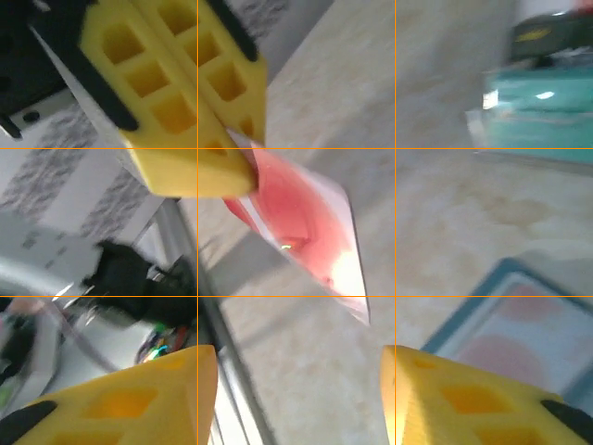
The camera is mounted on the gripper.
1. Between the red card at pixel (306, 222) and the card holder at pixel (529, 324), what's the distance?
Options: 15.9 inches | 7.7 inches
7.7 inches
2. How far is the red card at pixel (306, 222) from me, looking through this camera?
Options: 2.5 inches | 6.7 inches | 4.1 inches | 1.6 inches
4.1 inches
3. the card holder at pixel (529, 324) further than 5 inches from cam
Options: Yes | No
Yes
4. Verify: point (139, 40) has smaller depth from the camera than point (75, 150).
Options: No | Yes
Yes
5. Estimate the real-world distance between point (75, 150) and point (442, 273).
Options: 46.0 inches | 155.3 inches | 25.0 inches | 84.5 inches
25.0 inches
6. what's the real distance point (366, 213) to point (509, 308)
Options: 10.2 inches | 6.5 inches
6.5 inches
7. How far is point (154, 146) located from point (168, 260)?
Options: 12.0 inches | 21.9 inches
21.9 inches
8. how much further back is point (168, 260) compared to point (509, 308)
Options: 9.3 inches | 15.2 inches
15.2 inches
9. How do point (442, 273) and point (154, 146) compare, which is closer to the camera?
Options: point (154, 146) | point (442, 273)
point (154, 146)
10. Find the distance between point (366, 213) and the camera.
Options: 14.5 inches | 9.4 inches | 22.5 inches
14.5 inches
